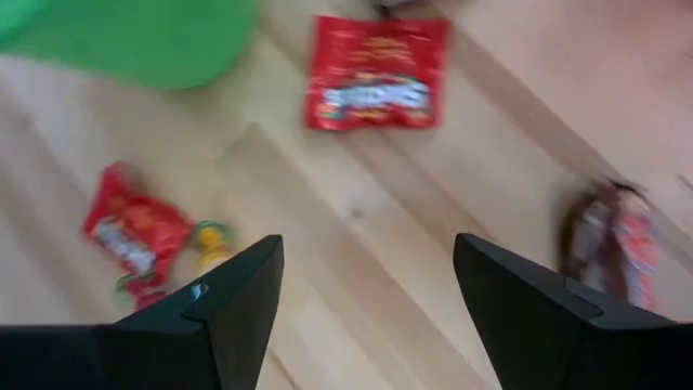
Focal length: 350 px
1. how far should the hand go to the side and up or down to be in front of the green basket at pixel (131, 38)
Roughly 0.106 m to the left and 0.065 m up.
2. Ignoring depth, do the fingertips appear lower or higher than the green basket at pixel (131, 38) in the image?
The fingertips are lower in the image.
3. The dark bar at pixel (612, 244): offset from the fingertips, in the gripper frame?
Using the gripper's own axes, the move from the fingertips to the dark bar at pixel (612, 244) is 0.121 m to the right, 0.029 m down and 0.058 m forward.
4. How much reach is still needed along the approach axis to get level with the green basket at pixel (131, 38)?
Roughly 0.075 m.
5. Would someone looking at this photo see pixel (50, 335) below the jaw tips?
Yes.
